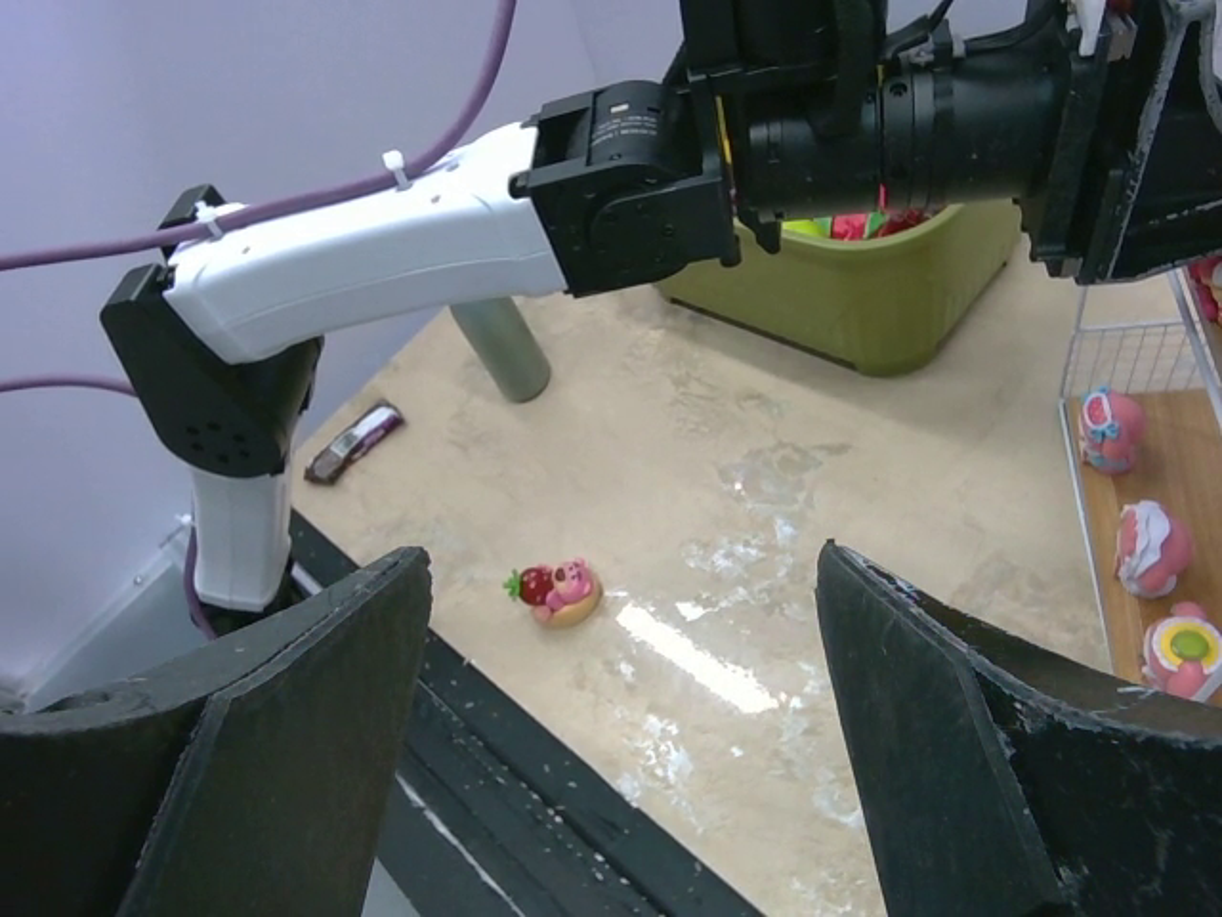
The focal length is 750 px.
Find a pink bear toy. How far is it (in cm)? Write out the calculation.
Location: (1152, 539)
Opposite edges: (1154, 501), (1154, 597)
Apparent size = 597 - 501 = 96 px
True size ≈ 6.0 cm
Depth = focal length * true size / apparent size = 750 * 6.0 / 96 = 46.9 cm
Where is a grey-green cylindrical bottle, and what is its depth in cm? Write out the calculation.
Location: (493, 325)
Opposite edges: (481, 358), (529, 331)
Apparent size = sqrt((529 - 481)^2 + (358 - 331)^2) = 55 px
True size ≈ 5.7 cm
Depth = focal length * true size / apparent size = 750 * 5.7 / 55 = 77.7 cm
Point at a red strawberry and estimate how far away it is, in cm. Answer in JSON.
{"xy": [527, 587], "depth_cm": 61.0}
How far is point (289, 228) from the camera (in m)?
0.331
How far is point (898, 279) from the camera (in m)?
0.572
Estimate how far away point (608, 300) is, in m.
0.871
